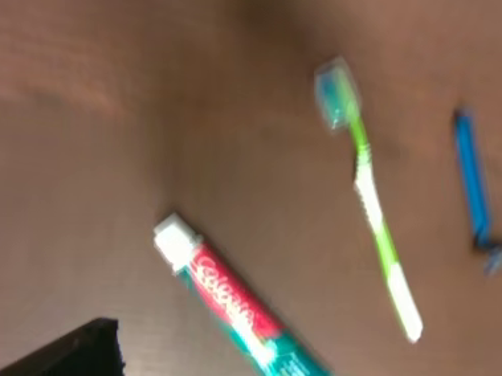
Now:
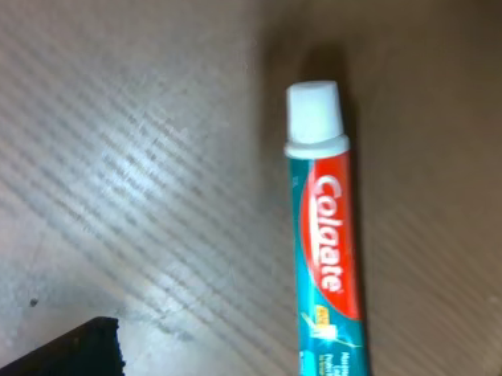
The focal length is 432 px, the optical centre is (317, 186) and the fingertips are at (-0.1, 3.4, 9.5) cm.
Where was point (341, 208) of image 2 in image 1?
[220, 270]
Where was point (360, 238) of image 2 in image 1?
[247, 280]
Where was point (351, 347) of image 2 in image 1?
[291, 354]
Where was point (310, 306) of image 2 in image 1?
[246, 342]
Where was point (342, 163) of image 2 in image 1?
[204, 248]
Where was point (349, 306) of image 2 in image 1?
[267, 326]
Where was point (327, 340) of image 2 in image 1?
[273, 360]
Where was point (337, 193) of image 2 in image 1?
[212, 263]
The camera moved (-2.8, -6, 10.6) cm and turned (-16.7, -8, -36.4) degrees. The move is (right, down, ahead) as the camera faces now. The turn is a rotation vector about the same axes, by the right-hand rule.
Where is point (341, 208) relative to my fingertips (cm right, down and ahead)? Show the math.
Same point in image 1: (220, 270)
Lens distortion: small
With the camera's turn undone = (220, 270) rotated by (16.7, 8, 36.4) degrees = (287, 96)
Shift in y = 96 - 208 = -112 px
Pixels from centre = 96 - 186 = -90 px
Depth = (focal length · move down - pixels from centre · move ahead) / shift = (432 · (-6) - (-90) · 10.6) / (-112) = (-2592 - (-954)) / (-112) = -1638 / (-112) = 14.6 cm
Right of the camera = (x - centre x) · depth / focal length = (341 - 317) · 14.6 / 432 = 0.8 cm
Down from the camera = (y - centre y) · depth / focal length = (208 - 186) · 14.6 / 432 = 0.7 cm
Offset = (right, down, depth) - fingertips = (0.8, 0.7, 14.6) - (-0.1, 3.4, 9.5) = (0.9, -2.7, 5.1) cm
Between the fingers? no
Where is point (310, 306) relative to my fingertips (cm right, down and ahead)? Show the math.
Same point in image 1: (246, 342)
Lens distortion: small
With the camera's turn undone = (246, 342) rotated by (16.7, 8, 36.4) degrees = (269, 167)
Shift in y = 167 - 306 = -139 px
Pixels from centre = 167 - 186 = -19 px
Depth = (focal length · move down - pixels from centre · move ahead) / shift = (432 · (-6) - (-19) · 10.6) / (-139) = (-2592 - (-201.4)) / (-139) = -2390.6 / (-139) = 17.2 cm
Right of the camera = (x - centre x) · depth / focal length = (310 - 317) · 17.2 / 432 = -0.3 cm
Down from the camera = (y - centre y) · depth / focal length = (306 - 186) · 17.2 / 432 = 4.8 cm
Offset = (right, down, depth) - fingertips = (-0.3, 4.8, 17.2) - (-0.1, 3.4, 9.5) = (-0.2, 1.4, 7.7) cm
Between the fingers? no
